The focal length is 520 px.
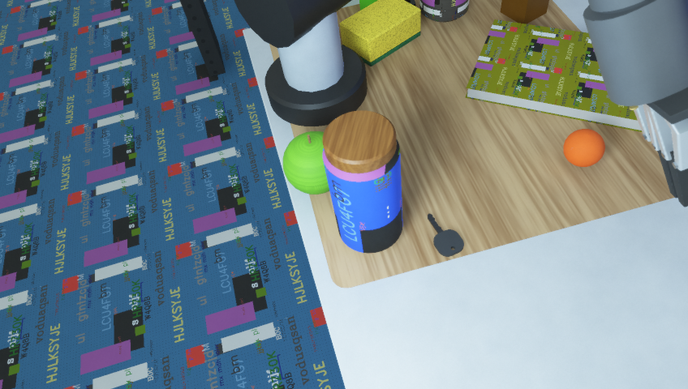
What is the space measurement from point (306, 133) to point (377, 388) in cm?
25.4

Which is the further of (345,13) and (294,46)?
(345,13)

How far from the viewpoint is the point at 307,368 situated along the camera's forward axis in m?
1.383

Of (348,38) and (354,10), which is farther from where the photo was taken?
(354,10)

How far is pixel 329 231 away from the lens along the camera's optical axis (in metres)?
0.522

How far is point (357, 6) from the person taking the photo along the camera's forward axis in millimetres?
754

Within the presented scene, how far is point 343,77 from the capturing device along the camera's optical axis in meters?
0.609

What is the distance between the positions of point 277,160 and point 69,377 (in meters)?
0.914

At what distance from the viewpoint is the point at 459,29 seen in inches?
27.40

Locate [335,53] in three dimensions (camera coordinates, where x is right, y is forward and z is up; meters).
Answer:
(-0.009, 0.578, 0.158)

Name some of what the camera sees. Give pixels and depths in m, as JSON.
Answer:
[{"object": "jar", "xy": [364, 179], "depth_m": 0.408}, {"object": "ball", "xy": [584, 147], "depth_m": 0.508}, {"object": "sponge", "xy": [381, 29], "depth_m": 0.648}, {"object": "book", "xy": [545, 74], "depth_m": 0.601}]

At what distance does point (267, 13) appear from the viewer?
0.510m

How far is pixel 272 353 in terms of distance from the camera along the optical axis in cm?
141.8

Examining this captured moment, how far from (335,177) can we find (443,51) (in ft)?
1.104

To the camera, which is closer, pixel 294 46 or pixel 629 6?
pixel 629 6

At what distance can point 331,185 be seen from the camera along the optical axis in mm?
437

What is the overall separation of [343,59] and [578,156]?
289 millimetres

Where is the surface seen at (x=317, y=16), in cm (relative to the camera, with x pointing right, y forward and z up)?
(-2.6, 51.4, 17.7)
